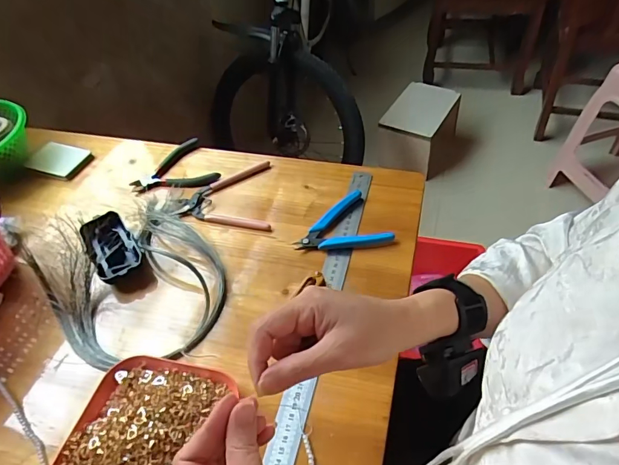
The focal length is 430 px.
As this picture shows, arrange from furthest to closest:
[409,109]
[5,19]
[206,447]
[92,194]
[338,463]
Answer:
[409,109]
[5,19]
[92,194]
[338,463]
[206,447]

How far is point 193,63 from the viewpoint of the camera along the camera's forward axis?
1.27 metres

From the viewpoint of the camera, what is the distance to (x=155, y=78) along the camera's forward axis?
1.24 m

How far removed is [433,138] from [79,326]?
1.25 metres

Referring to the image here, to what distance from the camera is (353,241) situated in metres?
0.53

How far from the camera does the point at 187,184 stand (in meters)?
0.64

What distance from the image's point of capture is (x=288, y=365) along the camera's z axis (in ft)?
0.98

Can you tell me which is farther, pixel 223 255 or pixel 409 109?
pixel 409 109

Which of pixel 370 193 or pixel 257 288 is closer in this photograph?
pixel 257 288

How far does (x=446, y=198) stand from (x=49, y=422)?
146.1 cm

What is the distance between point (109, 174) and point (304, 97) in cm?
75.9

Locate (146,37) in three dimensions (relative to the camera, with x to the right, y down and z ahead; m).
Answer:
(-0.426, -0.511, 1.175)

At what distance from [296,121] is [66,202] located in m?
0.90

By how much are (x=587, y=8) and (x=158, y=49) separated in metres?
1.27

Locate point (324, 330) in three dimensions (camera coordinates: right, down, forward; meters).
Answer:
(0.011, 0.069, 0.307)

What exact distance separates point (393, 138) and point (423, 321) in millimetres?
1260

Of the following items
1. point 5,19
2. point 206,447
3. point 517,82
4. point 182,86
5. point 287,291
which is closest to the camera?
point 206,447

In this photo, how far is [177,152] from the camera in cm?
66.7

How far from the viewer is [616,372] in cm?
19.4

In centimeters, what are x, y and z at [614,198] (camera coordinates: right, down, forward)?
(22.7, -2.5, 30.9)

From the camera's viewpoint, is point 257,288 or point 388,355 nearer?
point 388,355

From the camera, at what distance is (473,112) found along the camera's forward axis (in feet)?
5.75

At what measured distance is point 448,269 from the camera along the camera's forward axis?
120.0 cm
